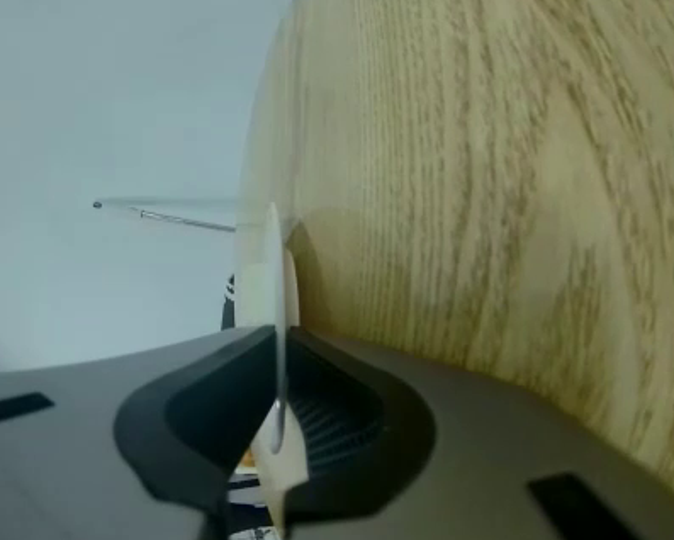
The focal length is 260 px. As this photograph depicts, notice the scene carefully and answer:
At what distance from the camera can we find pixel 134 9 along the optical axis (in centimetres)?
28.1

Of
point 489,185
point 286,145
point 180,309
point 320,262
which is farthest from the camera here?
point 180,309

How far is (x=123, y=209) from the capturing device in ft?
2.120

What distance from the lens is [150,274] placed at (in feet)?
2.870

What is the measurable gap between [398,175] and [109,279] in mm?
1182

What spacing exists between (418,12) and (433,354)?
11.4cm

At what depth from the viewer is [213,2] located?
35.4 cm

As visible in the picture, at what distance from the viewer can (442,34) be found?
0.182ft

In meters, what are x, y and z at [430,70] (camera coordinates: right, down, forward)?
(0.032, -0.059, 0.064)

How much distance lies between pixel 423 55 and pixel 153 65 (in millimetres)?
734

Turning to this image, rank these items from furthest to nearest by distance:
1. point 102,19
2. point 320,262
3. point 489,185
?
point 102,19, point 320,262, point 489,185

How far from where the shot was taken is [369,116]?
95 mm

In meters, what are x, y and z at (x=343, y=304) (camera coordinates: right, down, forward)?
(0.003, 0.017, 0.131)

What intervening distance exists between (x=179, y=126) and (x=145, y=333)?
3.570 ft

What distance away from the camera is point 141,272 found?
0.853m

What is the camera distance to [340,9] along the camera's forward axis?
0.318ft

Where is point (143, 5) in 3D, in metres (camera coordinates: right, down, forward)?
(-0.444, -0.605, 0.285)

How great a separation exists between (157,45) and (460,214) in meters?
0.765

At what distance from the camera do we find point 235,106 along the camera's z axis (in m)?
0.577

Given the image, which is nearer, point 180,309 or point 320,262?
point 320,262

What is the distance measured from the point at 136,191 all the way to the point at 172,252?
0.922 feet

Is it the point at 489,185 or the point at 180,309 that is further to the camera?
the point at 180,309

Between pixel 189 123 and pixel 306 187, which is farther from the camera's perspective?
pixel 189 123
